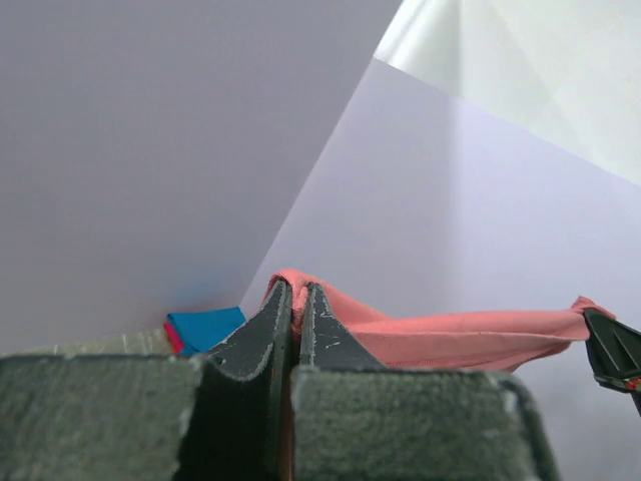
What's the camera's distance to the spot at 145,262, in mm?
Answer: 876 mm
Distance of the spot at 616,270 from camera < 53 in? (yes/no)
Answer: yes
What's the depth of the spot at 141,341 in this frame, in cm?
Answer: 97.4 cm
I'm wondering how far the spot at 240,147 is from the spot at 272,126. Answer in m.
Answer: 0.092 m
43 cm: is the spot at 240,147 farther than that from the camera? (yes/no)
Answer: yes
